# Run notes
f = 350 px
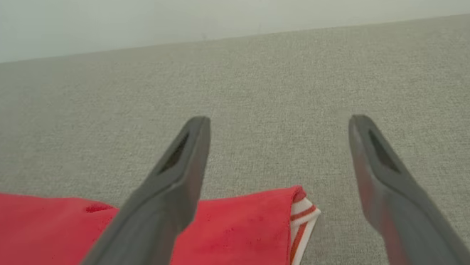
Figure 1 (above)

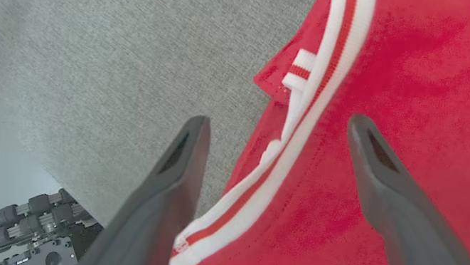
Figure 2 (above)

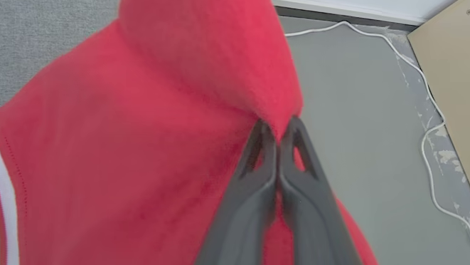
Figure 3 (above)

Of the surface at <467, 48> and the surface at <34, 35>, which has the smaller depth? surface at <34, 35>
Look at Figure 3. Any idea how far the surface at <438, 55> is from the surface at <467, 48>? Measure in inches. 3.4
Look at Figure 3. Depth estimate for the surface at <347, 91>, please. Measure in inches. 30.8
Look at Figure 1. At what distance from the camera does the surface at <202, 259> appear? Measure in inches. 7.5
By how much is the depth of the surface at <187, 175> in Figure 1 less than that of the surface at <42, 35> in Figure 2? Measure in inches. 4.7
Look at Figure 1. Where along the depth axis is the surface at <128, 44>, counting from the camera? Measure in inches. 26.3
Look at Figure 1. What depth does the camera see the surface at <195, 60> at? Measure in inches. 15.8
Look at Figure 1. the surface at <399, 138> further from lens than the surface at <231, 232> Yes
